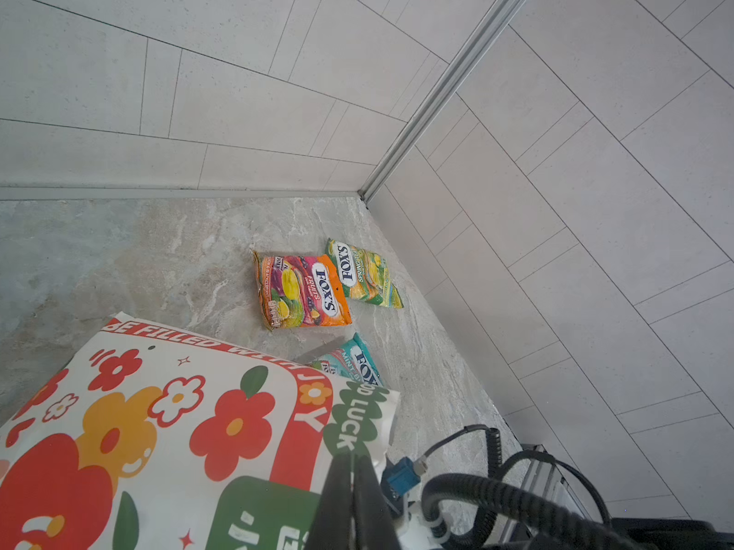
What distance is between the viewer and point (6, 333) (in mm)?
279

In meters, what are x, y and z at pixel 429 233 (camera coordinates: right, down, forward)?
(0.158, -0.097, 0.822)

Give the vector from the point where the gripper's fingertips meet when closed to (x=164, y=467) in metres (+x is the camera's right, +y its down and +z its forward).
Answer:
(-0.101, 0.040, 0.061)

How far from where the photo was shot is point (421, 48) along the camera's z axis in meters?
0.610

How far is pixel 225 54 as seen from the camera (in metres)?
0.413

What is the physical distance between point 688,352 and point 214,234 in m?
0.817

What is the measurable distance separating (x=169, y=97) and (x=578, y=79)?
675 millimetres

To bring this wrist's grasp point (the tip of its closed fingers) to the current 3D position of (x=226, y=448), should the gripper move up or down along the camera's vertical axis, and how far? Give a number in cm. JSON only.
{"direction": "down", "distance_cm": 2.6}

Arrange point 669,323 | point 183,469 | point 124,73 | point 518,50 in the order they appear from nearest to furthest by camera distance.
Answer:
1. point 183,469
2. point 124,73
3. point 669,323
4. point 518,50

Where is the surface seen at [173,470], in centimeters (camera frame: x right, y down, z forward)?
(-10.1, 9.5, 14.9)

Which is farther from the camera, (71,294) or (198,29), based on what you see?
(198,29)

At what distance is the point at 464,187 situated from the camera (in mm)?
749

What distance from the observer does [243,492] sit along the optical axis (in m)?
0.135

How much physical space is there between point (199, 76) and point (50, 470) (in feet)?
1.437

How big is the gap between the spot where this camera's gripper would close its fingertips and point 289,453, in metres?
0.068

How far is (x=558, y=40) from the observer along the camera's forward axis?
0.607 meters

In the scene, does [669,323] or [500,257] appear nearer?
[669,323]

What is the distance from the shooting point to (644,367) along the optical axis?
0.589 meters

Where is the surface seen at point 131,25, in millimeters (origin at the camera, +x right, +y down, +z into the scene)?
(-258, -255, 334)

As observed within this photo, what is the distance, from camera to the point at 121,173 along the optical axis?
44.5 centimetres

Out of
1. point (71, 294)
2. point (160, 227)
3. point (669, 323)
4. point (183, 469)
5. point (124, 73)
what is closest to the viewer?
point (183, 469)

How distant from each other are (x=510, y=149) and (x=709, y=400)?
0.533 m

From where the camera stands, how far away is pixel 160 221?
0.451 m

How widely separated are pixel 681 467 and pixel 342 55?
0.892 m

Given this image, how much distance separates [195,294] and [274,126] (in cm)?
31.1

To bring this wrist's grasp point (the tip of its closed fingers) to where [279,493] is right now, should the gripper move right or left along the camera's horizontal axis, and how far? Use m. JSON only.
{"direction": "left", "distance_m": 0.033}
